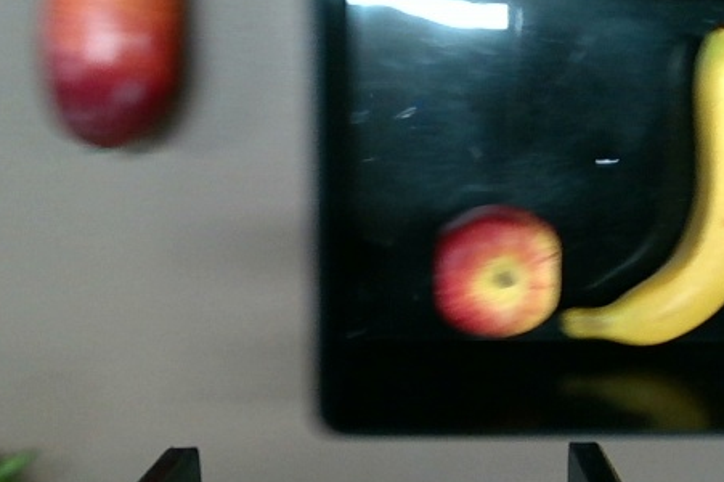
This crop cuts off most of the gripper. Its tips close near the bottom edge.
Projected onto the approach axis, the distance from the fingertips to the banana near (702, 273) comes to 0.192 meters.
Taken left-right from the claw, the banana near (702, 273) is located 0.167 meters to the right.
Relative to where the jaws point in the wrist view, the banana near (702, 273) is 0.017 meters up.
